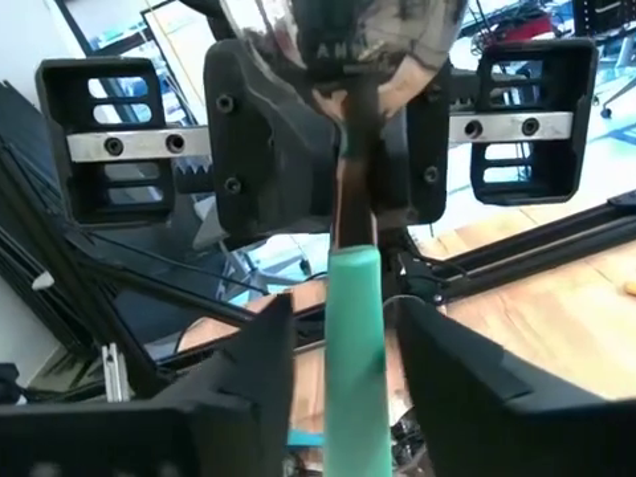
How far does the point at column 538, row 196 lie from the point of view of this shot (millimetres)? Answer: 158 millimetres or so.
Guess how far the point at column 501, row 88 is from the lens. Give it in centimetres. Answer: Roughly 16.1 centimetres.
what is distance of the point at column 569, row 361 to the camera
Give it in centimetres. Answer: Looks like 41.0 centimetres.
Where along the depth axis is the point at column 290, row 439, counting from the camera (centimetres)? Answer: Roughly 43.1 centimetres from the viewpoint.
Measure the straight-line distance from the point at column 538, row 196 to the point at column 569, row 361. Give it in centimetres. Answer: I get 32.7 centimetres.
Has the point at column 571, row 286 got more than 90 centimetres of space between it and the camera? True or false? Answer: False.
